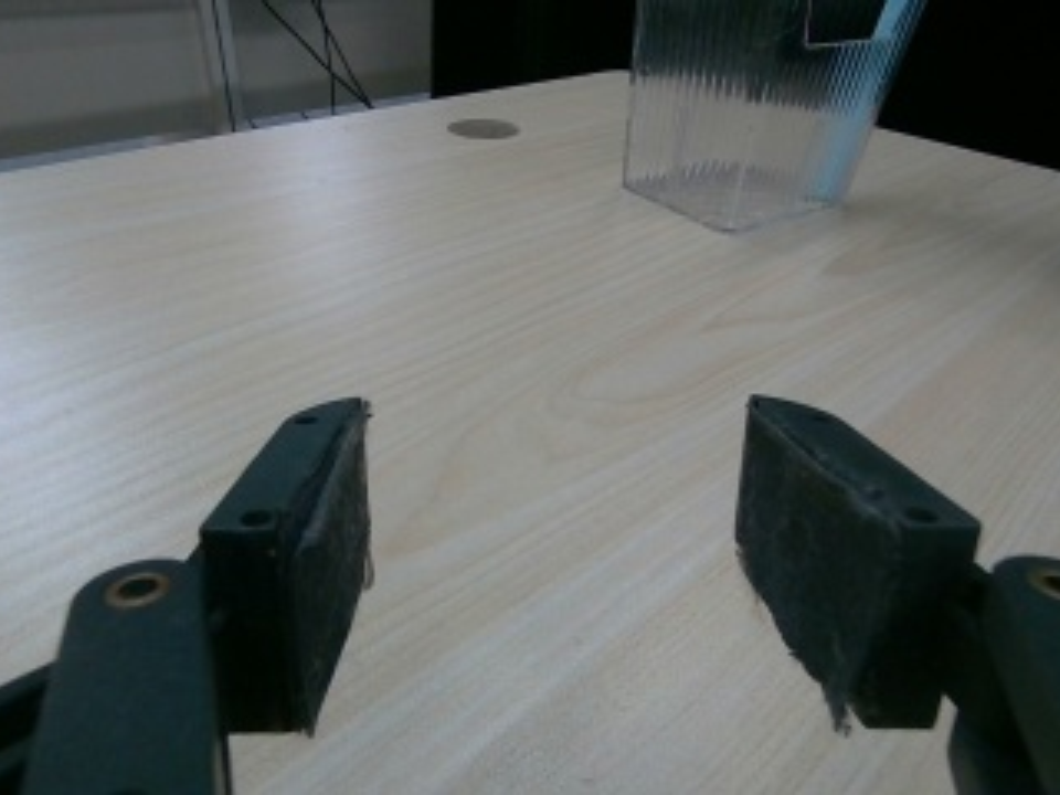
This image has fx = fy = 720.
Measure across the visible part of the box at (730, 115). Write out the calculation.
Actual size ≈ 12.2 cm
Endpoints: (627, 115), (876, 115)
Size in the image = 876 − 627 = 249 px
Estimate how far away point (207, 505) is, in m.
0.181
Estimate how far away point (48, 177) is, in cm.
36.5
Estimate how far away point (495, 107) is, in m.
0.538
